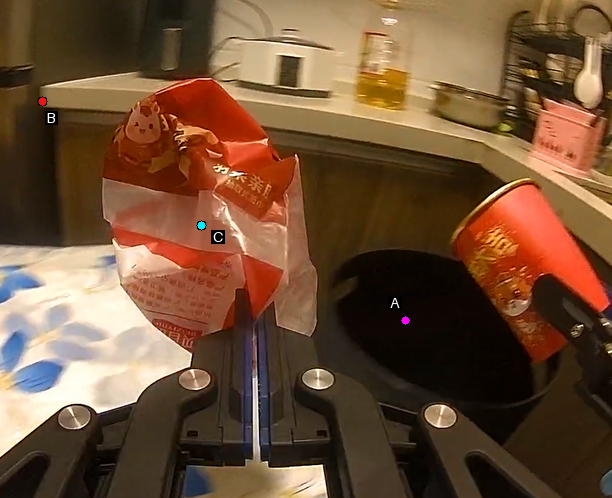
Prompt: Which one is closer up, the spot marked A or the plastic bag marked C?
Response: The plastic bag marked C

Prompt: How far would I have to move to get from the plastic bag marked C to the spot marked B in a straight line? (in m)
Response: 0.849m

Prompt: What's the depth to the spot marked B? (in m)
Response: 0.677m

